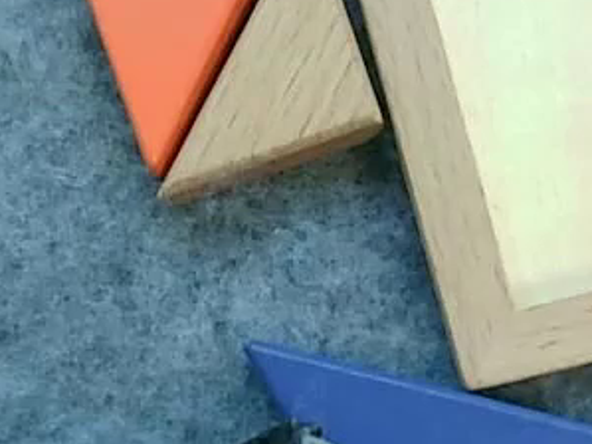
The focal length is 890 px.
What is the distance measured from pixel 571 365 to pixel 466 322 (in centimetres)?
1.5

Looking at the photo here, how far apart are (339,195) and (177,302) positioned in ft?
0.096

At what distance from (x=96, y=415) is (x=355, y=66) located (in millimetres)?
64

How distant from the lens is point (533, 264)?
5.07 inches

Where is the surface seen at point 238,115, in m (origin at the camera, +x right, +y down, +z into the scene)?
(-0.008, -0.015, 0.130)

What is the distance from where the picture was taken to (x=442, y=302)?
123 mm

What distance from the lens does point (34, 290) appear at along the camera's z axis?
0.449 ft

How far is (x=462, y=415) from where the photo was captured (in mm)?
119

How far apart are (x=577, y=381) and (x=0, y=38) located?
0.335 feet

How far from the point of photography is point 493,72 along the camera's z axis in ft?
0.442

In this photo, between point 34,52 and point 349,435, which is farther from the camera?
point 34,52

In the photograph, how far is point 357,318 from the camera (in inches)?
5.18

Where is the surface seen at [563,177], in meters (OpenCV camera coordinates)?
(0.039, -0.006, 0.131)

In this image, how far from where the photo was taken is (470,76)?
0.135 m

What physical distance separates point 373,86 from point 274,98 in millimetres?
16

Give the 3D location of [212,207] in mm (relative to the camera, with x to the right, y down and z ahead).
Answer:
(-13, -2, 137)

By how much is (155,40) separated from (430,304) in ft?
0.181

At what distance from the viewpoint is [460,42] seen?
0.446 ft

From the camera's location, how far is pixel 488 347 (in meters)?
0.120
